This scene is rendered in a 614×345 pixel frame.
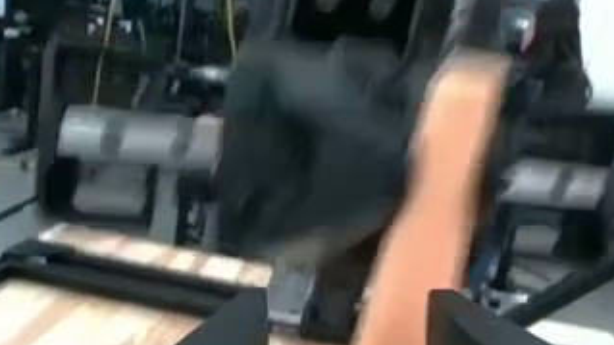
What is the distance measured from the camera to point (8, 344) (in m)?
0.55

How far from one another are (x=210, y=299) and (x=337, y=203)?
0.57m

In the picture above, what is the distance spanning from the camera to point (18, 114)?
196.06 inches

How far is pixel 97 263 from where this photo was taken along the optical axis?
72.3 cm

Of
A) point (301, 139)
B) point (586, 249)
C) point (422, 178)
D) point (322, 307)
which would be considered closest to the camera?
point (422, 178)

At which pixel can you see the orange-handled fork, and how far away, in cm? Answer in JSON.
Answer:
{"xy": [410, 272], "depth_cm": 12.4}

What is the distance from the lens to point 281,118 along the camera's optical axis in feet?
0.56

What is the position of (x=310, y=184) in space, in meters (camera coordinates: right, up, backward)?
(0.001, -0.003, -0.155)

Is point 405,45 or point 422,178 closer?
point 422,178

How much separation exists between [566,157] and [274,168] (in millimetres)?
107

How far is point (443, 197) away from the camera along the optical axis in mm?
124

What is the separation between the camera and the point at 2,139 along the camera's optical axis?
4534 millimetres

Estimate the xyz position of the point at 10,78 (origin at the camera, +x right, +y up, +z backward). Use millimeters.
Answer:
(-2346, 743, -4903)

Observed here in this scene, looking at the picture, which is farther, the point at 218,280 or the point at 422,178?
the point at 218,280

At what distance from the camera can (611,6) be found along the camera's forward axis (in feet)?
14.64

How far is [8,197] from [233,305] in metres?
3.71

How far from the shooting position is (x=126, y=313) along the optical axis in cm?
64.4
